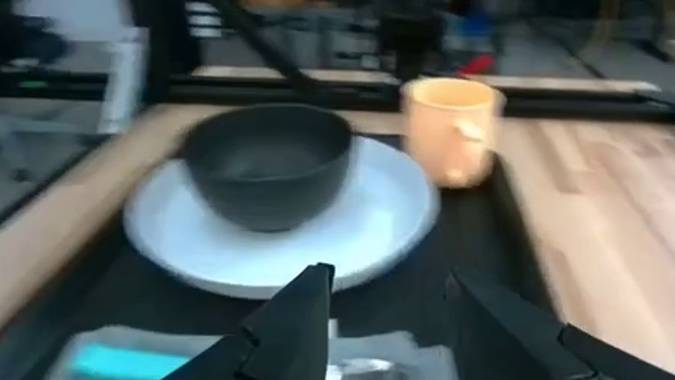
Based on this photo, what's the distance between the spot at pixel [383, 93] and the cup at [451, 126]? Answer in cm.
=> It's about 26.5 cm.
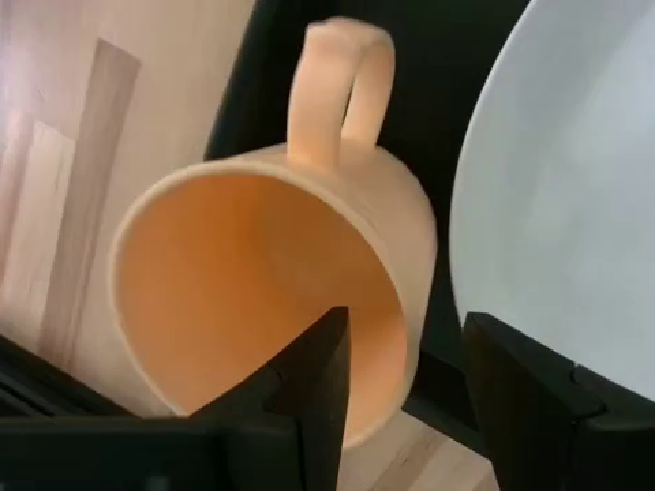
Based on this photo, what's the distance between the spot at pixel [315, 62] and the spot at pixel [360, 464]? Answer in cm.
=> It's about 23.3 cm.
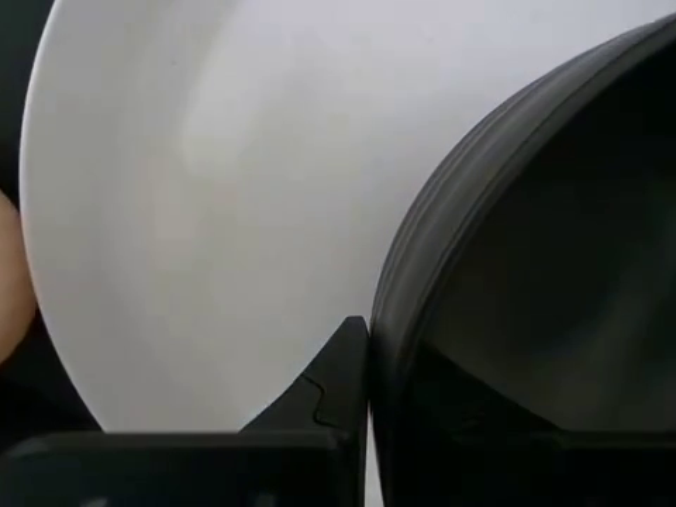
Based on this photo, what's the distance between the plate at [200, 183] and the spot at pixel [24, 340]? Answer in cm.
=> It's about 9.2 cm.
